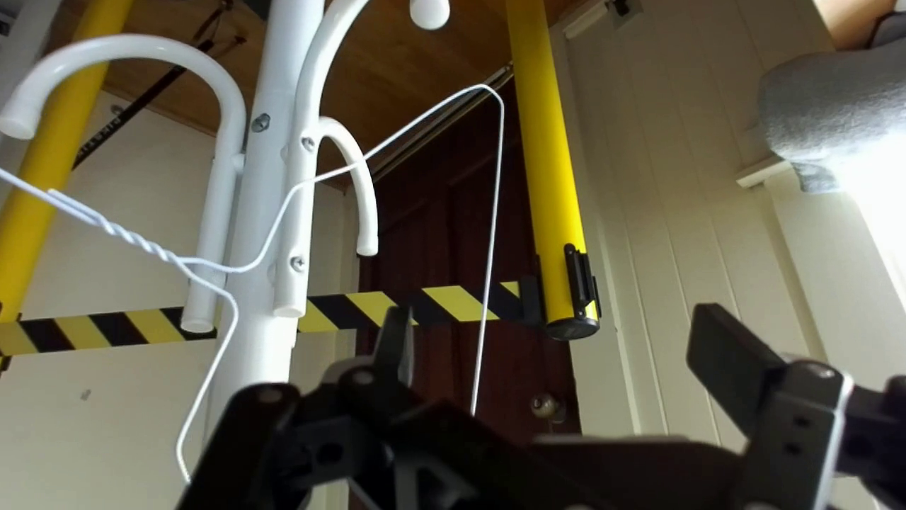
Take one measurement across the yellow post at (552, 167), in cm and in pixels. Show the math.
True size ≈ 6.2 cm
Edges: (526, 171), (570, 165)
Size in pixels = √((570 − 526)² + (171 − 165)²) = 44 px
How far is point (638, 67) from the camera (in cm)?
126.3
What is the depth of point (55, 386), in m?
1.289
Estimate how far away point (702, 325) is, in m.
0.152
